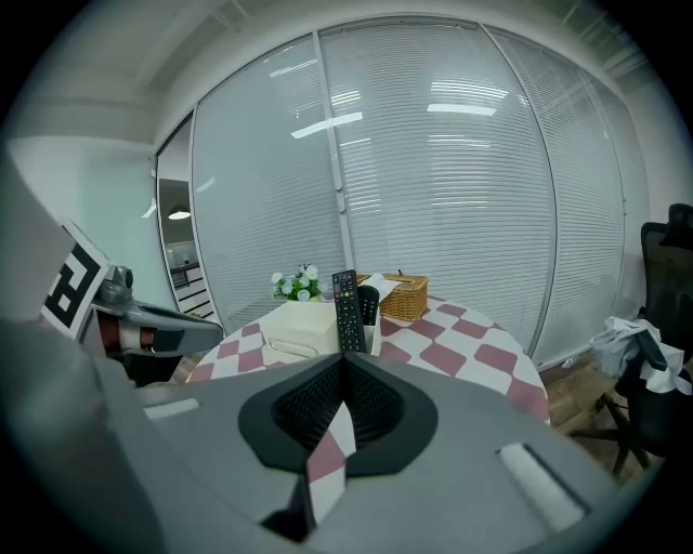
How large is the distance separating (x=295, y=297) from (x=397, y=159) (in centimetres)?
67.1

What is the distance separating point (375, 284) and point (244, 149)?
1020 millimetres

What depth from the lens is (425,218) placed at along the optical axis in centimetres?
61.8

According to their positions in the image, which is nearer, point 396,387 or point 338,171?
point 396,387

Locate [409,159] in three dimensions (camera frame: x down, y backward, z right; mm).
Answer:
(-479, -569, 265)

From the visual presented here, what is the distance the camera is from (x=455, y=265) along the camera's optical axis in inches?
25.00

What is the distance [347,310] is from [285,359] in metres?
0.187

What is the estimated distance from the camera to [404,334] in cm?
38.2

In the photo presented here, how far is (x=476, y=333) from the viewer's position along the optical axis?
0.316 meters

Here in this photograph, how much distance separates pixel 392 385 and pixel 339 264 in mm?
703

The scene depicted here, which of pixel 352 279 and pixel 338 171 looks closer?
pixel 352 279

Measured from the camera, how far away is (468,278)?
63.3 cm

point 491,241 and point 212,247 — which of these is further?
point 212,247

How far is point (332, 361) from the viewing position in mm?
95

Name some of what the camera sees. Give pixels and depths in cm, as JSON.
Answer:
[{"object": "black remote control", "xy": [347, 313], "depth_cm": 29.0}, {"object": "cream container", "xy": [298, 328], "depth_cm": 28.4}]

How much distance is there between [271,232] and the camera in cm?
79.2

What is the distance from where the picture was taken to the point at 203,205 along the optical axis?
0.855m

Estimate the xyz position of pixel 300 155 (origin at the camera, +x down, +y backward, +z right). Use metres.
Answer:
(-0.572, -0.662, -0.216)
